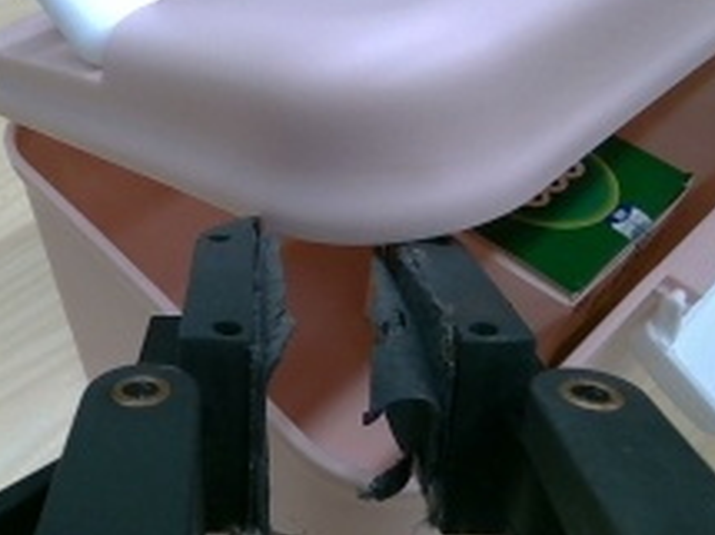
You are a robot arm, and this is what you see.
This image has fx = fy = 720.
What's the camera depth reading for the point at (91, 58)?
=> 155 mm.
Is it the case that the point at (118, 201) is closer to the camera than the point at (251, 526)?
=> Nope.
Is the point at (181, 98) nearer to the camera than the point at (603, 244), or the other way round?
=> The point at (181, 98).
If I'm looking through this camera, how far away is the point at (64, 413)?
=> 271 mm.
